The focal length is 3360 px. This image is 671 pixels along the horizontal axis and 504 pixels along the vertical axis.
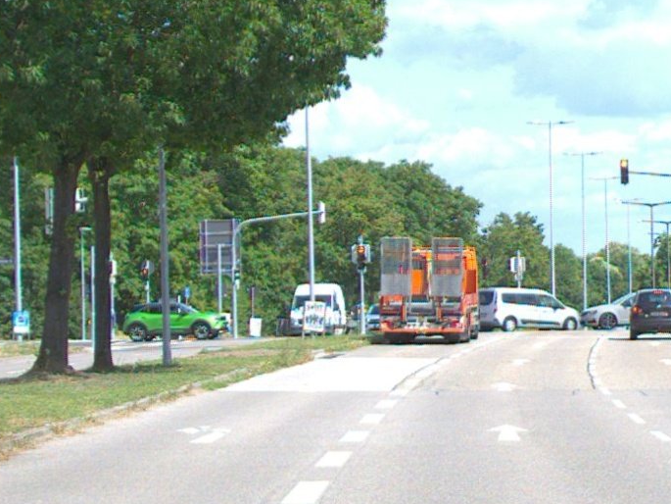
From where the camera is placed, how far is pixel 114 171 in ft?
205

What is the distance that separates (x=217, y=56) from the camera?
208 ft

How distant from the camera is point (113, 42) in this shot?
58.5 meters

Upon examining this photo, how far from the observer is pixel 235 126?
6513cm

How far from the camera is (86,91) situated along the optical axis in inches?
2321

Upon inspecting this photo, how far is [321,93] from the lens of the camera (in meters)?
63.8

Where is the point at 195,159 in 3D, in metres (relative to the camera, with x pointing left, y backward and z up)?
(2.97, -71.53, 1.94)

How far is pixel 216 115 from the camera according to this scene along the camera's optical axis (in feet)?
205

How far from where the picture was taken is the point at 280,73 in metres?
62.8

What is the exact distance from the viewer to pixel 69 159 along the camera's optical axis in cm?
6003
